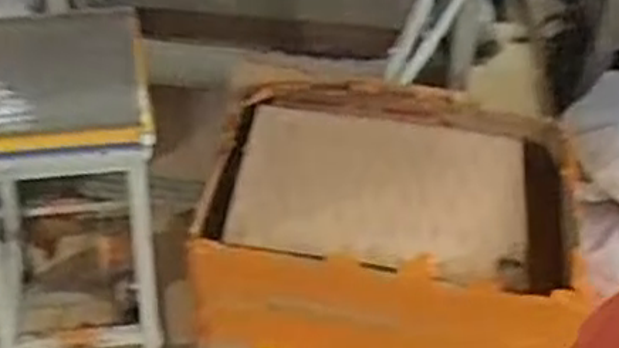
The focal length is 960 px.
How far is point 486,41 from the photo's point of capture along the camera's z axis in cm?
236.7

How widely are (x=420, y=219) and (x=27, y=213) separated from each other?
0.613 m

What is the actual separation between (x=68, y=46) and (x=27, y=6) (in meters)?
0.455

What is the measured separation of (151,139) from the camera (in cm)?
111.0

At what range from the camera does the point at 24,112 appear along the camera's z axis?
112.8 centimetres

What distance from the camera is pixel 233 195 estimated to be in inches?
54.95

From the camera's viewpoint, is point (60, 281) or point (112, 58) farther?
point (60, 281)

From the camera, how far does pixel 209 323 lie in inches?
55.34

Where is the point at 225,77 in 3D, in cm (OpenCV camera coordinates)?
(-16.5, -18.8, 186.1)

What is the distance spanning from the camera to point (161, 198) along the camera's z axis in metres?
1.912

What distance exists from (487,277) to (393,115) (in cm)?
36.2

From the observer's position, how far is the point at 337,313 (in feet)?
4.298

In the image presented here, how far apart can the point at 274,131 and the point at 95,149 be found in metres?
0.419

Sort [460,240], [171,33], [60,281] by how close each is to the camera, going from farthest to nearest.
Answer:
[171,33]
[60,281]
[460,240]

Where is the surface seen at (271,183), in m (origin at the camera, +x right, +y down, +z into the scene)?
(-0.056, 0.015, 1.419)

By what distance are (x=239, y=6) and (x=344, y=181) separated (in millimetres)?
777

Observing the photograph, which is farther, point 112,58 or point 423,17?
point 423,17

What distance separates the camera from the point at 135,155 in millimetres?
1123

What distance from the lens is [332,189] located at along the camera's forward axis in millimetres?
1424

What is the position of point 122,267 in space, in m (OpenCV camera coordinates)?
(-0.308, 0.155, 1.561)

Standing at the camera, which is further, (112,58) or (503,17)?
(503,17)

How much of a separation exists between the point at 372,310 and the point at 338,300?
0.048m

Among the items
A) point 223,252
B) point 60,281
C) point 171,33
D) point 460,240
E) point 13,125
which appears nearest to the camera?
point 13,125
